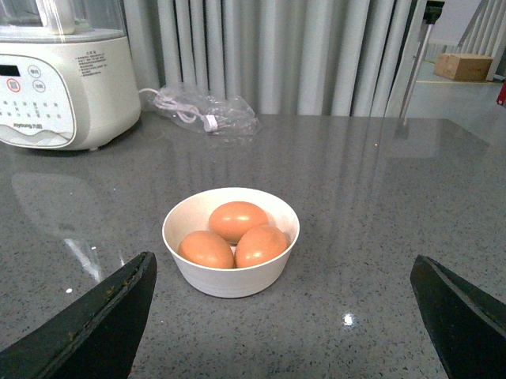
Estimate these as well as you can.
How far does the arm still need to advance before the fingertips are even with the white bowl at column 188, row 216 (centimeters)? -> It's 17.3 cm.
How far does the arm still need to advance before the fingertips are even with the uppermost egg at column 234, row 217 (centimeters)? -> It's 16.8 cm.
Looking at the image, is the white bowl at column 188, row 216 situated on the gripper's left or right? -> Left, that's it.
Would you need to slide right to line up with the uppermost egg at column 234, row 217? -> No
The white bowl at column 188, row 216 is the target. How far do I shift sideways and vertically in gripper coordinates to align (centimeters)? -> The in-plane displacement from the gripper axis to the white bowl at column 188, row 216 amounts to 7.1 cm to the left and 10.0 cm down.
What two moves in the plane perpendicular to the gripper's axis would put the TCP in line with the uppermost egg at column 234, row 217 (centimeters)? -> The gripper should go 2.6 cm to the left and 9.8 cm down.
